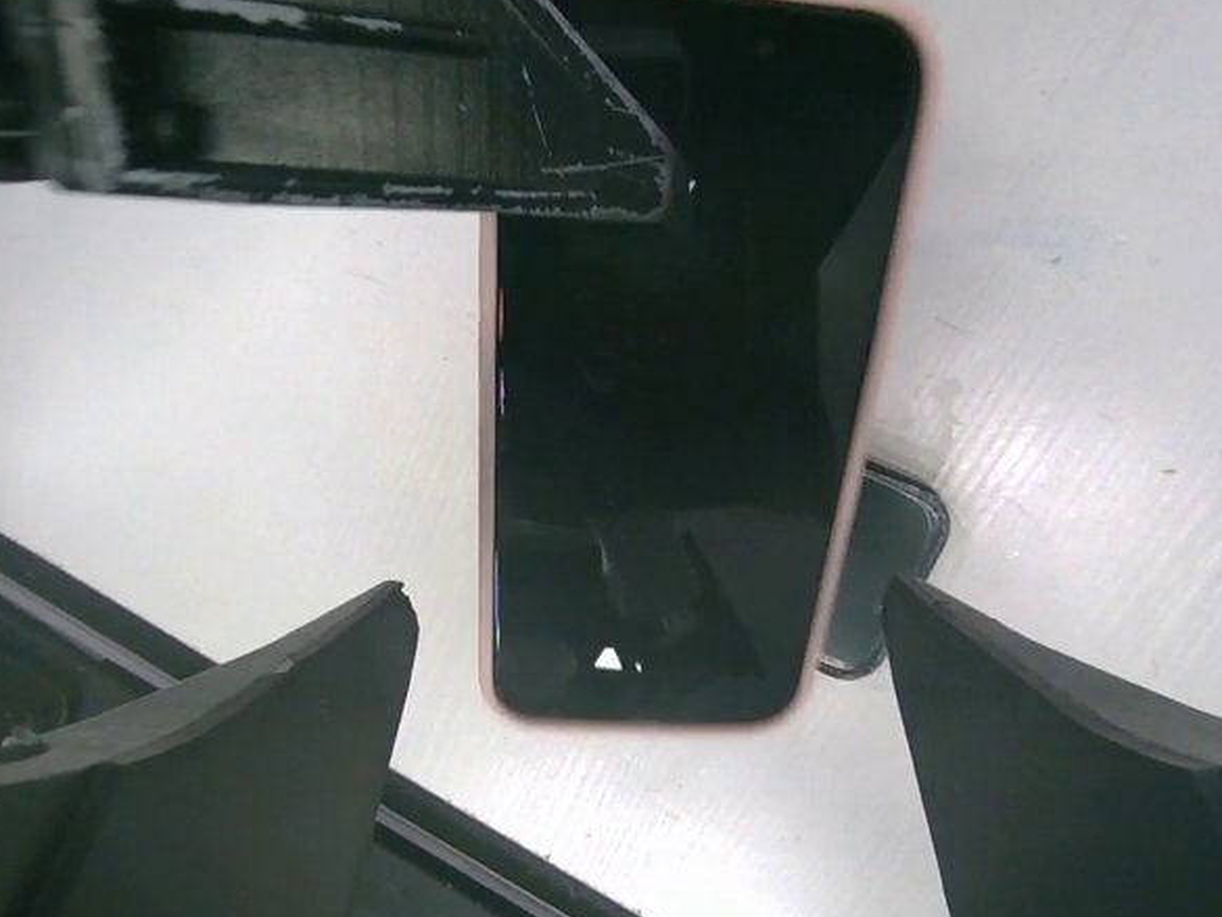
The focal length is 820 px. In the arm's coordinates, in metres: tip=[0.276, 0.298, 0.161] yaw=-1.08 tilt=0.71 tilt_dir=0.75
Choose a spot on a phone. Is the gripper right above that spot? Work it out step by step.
Phone: at (675, 385)
Going straight down, the gripper lands at: (676, 558)
Error right in the picture ≈ 0.002 m
Error up in the picture ≈ 0.038 m
Picture right, in the arm's axes = (cos(yaw), sin(yaw)) = (cos(-1.08), sin(-1.08)) = (0.471, -0.882)
Picture up, in the arm's axes = (-sin(yaw), cos(yaw)) = (0.882, 0.471)
Move = error right · picture right + error up · picture up = 0.002 · (0.471, -0.882) + 0.038 · (0.882, 0.471) = (0.034, 0.016) m
New position = tip + move = (0.276, 0.298) + (0.034, 0.016) = (0.310, 0.314) m
Length of the move = √(0.034² + 0.016²) = 0.038 m
Lined up (within 0.02 m)? 0.038 ≥ 0.02, so no
